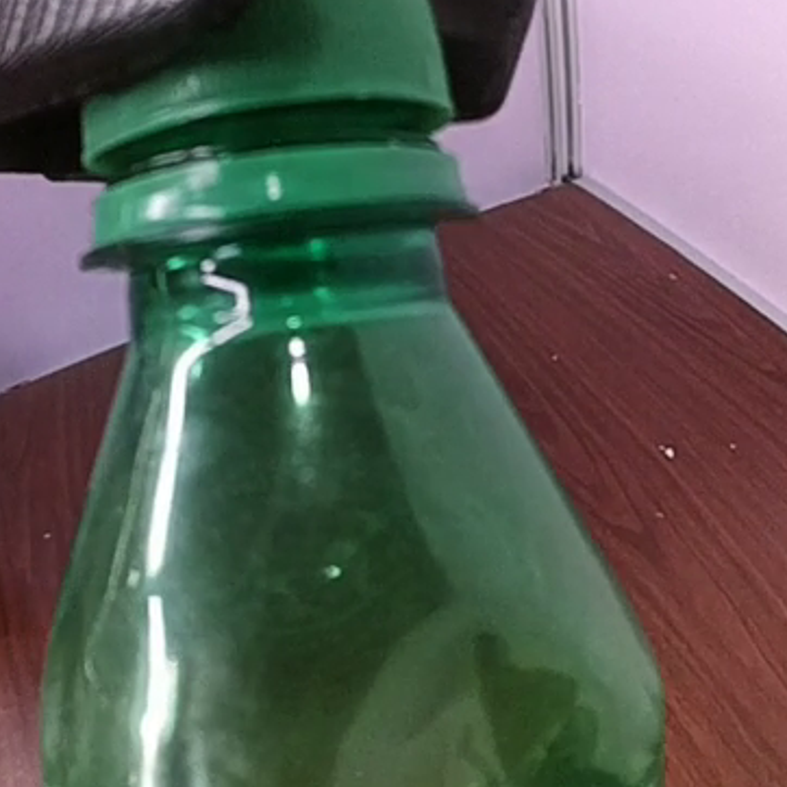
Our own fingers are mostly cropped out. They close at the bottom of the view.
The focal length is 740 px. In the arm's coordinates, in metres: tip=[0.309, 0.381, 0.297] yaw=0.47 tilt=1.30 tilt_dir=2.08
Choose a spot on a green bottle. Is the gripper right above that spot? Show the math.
Green bottle: at (355, 675)
Where the gripper would land: (370, 773)
Offset right in the picture ≈ 0.006 m, after correcting for the viewing angle (in raw pixels, the point is left of the landing spot)
Offset up in the picture ≈ -0.012 m, after correcting for the viewing angle (in raw pixels, the point is above the landing spot)
Picture right, in the arm's axes = (cos(yaw), sin(yaw)) = (cos(0.47), sin(0.47)) = (0.892, 0.453)
Picture up, in the arm's axes = (-sin(yaw), cos(yaw)) = (-0.453, 0.892)
Move = offset right · picture right + offset up · picture up = 0.006 · (0.892, 0.453) + (-0.012) · (-0.453, 0.892) = (0.011, -0.008) m
Goal = tip + move = (0.309, 0.381) + (0.011, -0.008) = (0.320, 0.373) m
Distance to move = √(0.011² + (-0.008)²) = 0.014 m
Lined up (within 0.02 m)? 0.014 < 0.02, so yes
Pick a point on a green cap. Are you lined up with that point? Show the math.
Green cap: at (311, 105)
Where the gripper would land: (370, 773)
Offset right in the picture ≈ 0.008 m, after correcting for the viewing angle (in raw pixels, the point is left of the landing spot)
Offset up in the picture ≈ 0.018 m
Picture right, in the arm's axes = (cos(yaw), sin(yaw)) = (cos(0.47), sin(0.47)) = (0.892, 0.453)
Picture up, in the arm's axes = (-sin(yaw), cos(yaw)) = (-0.453, 0.892)
Move = offset right · picture right + offset up · picture up = 0.008 · (0.892, 0.453) + 0.018 · (-0.453, 0.892) = (-0.001, 0.020) m
Goal = tip + move = (0.309, 0.381) + (-0.001, 0.020) = (0.308, 0.401) m
Distance to move = √((-0.001)² + 0.020²) = 0.02002 m
Lined up (within 0.02 m)? 0.02002 ≥ 0.02, so no
